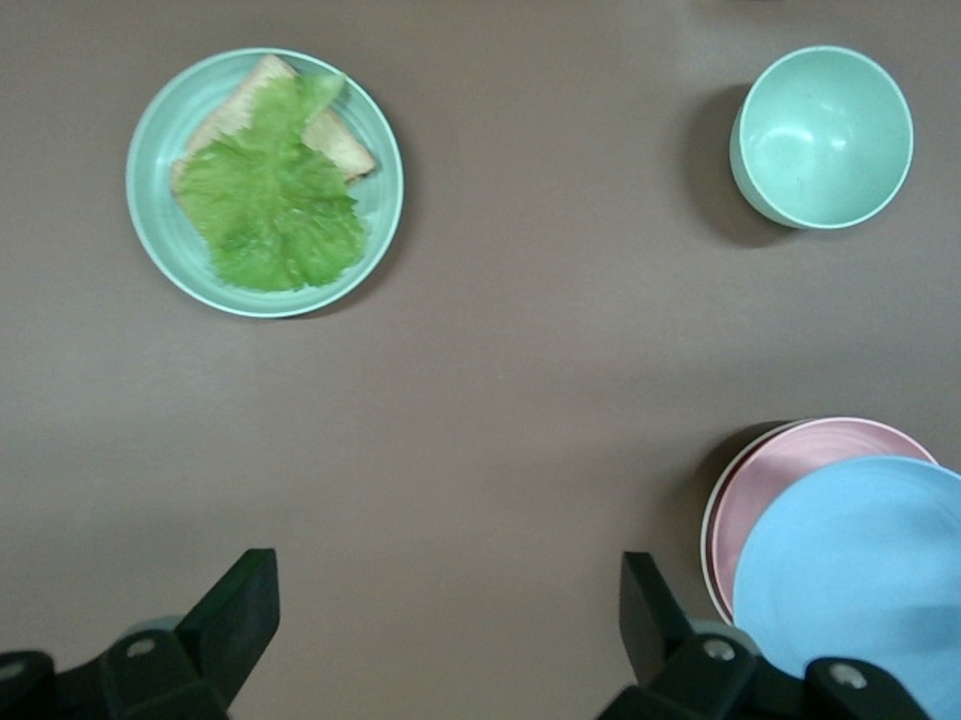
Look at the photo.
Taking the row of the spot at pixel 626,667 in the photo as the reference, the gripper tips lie above it.
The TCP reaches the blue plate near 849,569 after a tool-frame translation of 26 cm right, 9 cm down and 22 cm forward.
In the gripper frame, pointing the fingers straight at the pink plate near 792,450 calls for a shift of 25 cm right and 3 cm down.
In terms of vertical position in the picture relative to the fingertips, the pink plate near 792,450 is further up.
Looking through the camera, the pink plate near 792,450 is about 46 cm away.
